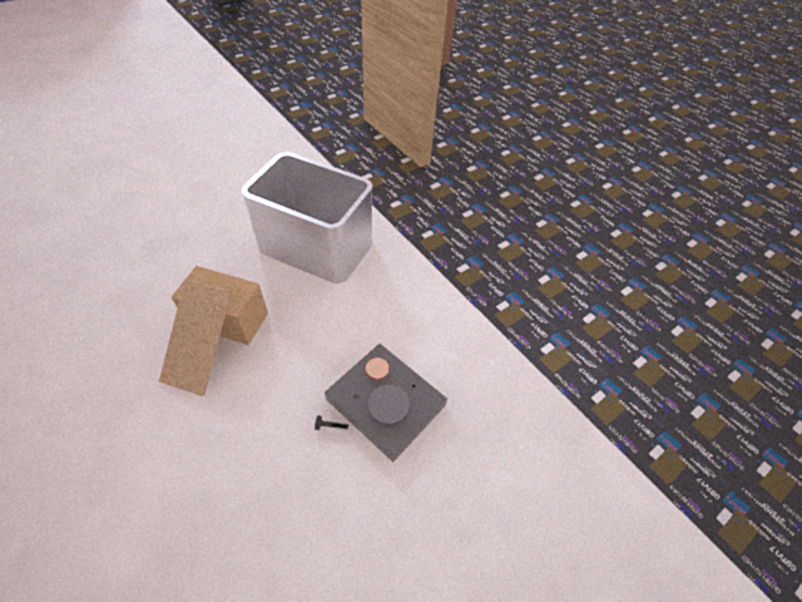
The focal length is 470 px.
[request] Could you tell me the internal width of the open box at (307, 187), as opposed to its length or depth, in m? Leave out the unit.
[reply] 0.082
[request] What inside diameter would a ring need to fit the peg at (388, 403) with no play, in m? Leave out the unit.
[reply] 0.040
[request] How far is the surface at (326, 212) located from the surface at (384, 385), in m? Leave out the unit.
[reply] 0.270
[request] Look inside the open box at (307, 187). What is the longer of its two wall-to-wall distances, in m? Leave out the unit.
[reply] 0.121
